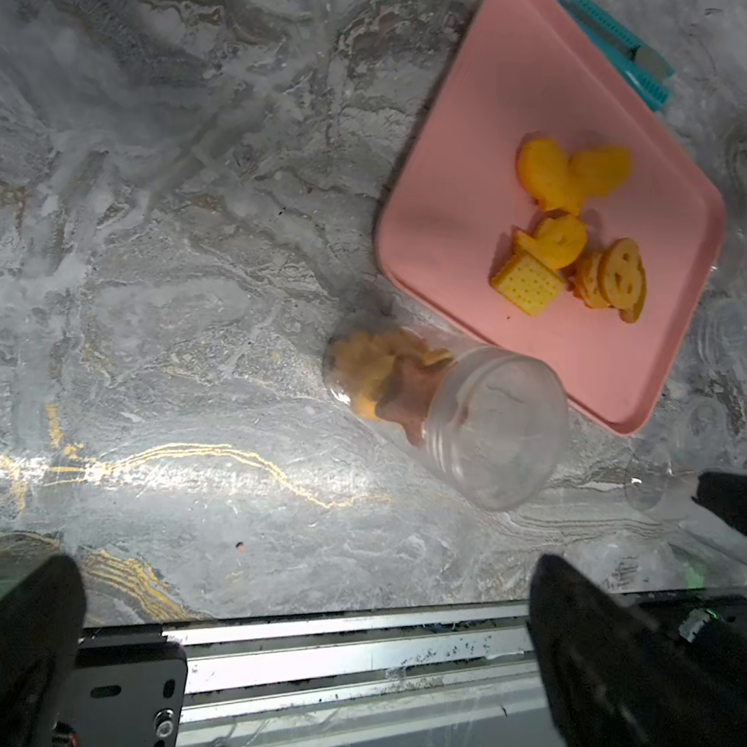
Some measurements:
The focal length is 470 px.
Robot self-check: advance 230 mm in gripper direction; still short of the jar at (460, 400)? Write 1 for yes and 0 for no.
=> 0
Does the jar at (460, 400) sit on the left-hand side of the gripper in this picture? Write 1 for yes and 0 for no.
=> 0
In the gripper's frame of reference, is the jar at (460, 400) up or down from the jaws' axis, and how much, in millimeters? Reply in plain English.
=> In the gripper's own frame, the vertical correction needed to align with the jar at (460, 400) is 26 mm down.
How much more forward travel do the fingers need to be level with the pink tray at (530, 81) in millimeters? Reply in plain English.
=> 309 mm ahead.
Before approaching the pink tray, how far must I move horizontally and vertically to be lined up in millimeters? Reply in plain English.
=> Just 159 mm to the right and 83 mm up.
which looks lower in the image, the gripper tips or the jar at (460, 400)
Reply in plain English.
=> The gripper tips are lower in the image.
